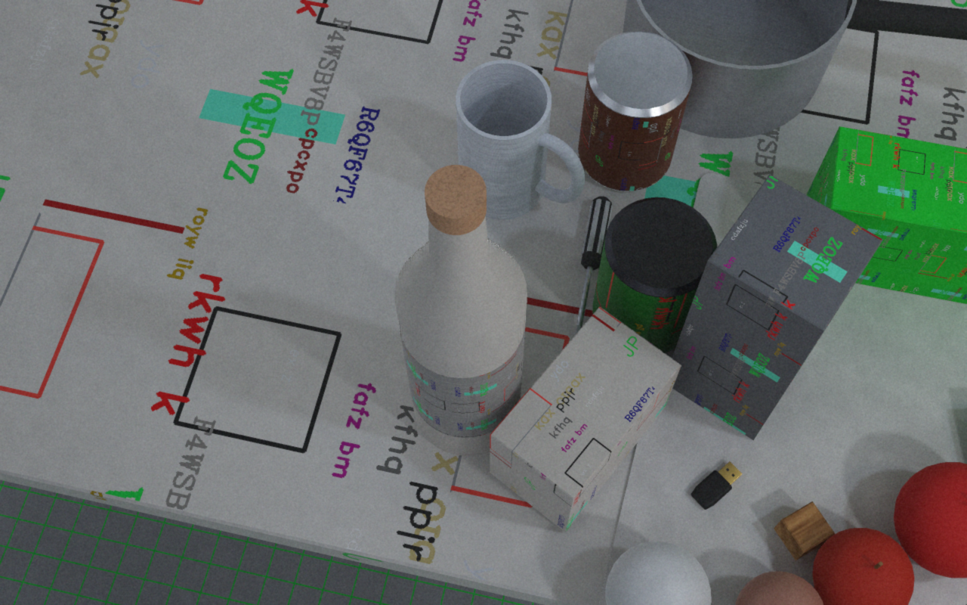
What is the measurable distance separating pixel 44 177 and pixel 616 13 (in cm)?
48.3

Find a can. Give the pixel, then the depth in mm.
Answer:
(653,267), 763 mm

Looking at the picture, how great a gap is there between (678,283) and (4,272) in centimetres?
50.5

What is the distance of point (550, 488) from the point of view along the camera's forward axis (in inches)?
29.17

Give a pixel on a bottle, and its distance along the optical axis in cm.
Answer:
(461, 318), 64.0 cm

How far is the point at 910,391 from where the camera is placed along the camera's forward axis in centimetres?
84.3

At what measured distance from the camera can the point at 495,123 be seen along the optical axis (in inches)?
35.38

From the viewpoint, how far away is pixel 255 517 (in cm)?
80.9

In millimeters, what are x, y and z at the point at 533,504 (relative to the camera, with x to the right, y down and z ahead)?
(34, 138, 802)

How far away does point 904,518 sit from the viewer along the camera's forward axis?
0.76 meters

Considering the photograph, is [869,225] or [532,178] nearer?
[869,225]

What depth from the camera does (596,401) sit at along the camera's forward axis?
2.464 ft

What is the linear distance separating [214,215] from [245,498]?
0.23 m

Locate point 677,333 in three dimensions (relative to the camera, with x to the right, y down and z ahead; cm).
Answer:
(13.6, 2.2, 82.5)

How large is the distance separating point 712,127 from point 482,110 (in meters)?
0.19

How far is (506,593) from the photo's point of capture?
0.80m

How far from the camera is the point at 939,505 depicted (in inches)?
29.20

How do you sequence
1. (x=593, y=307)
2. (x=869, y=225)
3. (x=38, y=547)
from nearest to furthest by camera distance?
1. (x=869, y=225)
2. (x=593, y=307)
3. (x=38, y=547)

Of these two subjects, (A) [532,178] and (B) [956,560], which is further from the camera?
(A) [532,178]
